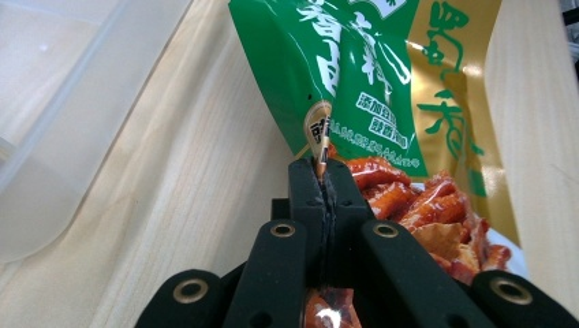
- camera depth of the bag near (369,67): 4.6 inches
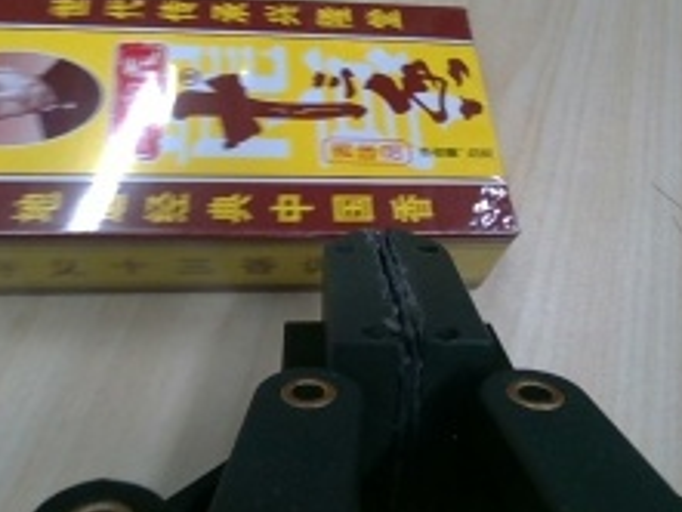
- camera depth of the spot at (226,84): 5.1 inches
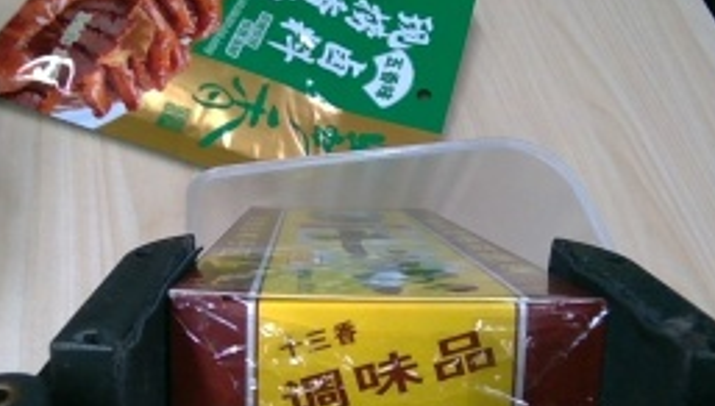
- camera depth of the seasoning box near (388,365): 3.0 inches
